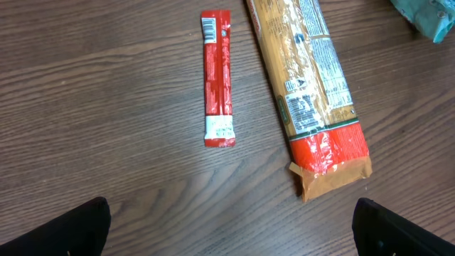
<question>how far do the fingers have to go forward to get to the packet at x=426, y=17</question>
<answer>24.3 cm.</answer>
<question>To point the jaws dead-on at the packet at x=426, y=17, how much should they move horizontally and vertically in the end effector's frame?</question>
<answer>Right by 24.5 cm, up by 7.1 cm.</answer>
